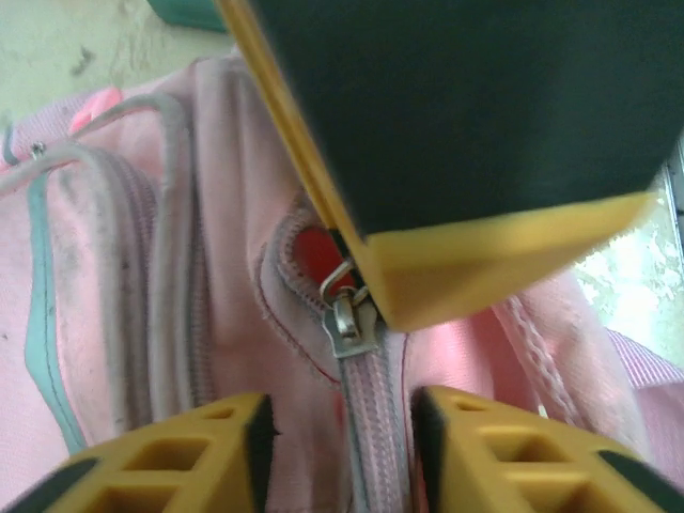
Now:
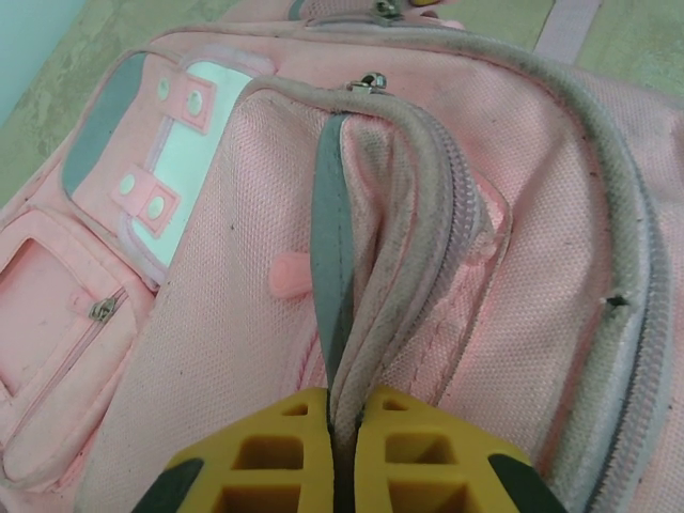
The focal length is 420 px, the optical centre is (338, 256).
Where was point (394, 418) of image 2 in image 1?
on the gripper
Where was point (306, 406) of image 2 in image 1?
on the gripper
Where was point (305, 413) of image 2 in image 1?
on the gripper
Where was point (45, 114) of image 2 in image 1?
out of view
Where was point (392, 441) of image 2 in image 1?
on the gripper
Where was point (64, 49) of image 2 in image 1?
out of view
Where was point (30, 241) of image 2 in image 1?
out of view
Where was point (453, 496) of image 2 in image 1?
on the gripper
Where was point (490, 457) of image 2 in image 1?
on the gripper
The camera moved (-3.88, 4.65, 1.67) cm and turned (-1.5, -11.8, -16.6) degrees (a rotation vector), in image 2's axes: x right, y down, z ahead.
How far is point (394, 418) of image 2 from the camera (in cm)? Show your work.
Same point in image 1: it moves with the camera, so can't triangulate
Depth by eye ~ 7.4 cm
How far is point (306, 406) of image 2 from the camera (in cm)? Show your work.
Same point in image 1: it moves with the camera, so can't triangulate
Depth by eye ~ 8.1 cm
